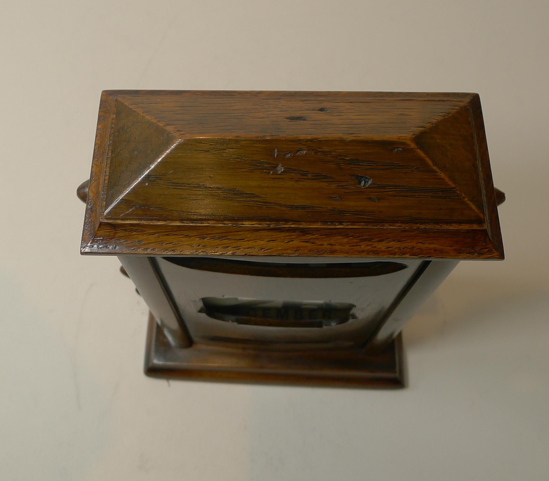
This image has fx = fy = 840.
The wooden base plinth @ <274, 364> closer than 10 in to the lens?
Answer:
no
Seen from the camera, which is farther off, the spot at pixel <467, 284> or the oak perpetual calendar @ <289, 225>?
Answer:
the spot at pixel <467, 284>
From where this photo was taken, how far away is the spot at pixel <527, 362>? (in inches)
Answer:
17.0 in
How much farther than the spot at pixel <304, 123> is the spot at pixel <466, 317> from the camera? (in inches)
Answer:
5.8 in
